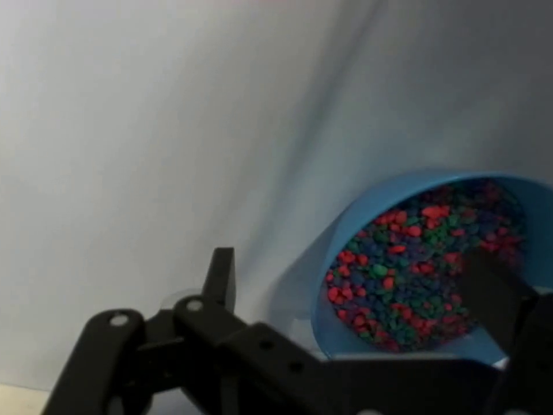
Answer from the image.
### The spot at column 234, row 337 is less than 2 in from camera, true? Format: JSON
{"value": false}

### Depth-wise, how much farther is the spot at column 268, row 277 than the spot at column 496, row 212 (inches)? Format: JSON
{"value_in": 1.7}

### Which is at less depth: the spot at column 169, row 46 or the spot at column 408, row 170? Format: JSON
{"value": "spot at column 169, row 46"}

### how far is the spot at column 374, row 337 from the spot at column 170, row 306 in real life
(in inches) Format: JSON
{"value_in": 6.1}

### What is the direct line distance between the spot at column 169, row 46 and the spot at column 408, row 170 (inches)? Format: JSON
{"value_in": 6.6}

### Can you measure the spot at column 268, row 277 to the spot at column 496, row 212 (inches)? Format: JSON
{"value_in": 6.4}

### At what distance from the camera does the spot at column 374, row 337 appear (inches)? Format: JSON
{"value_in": 12.4}

